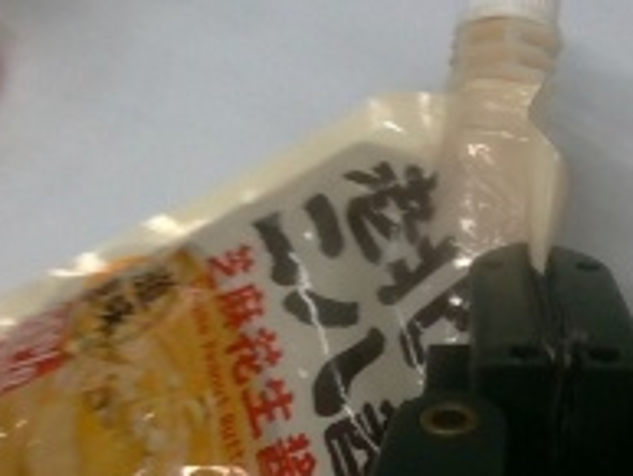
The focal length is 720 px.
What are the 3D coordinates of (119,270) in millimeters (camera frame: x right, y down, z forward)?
(-37, 7, 147)

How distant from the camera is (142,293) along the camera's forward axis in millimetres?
140

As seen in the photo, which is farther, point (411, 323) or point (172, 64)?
point (172, 64)

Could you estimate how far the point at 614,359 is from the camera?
0.074 metres

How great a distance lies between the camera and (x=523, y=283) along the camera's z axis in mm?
93

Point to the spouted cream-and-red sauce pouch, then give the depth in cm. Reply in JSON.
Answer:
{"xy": [211, 425], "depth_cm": 12.1}

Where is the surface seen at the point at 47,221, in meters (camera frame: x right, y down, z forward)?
(-0.059, -0.003, 0.176)

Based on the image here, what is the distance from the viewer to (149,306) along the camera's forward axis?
5.38 inches

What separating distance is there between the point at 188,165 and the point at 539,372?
0.116 metres

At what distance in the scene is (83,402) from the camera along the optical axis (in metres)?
0.129

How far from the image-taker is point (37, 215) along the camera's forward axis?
0.178 meters

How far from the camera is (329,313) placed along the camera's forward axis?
0.130 meters

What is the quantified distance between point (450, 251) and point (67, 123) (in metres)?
0.111

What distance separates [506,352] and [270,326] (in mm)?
59

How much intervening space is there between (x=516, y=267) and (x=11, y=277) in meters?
0.117

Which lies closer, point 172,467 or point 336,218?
point 172,467

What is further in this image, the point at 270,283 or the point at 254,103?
the point at 254,103

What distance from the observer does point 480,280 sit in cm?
9.7
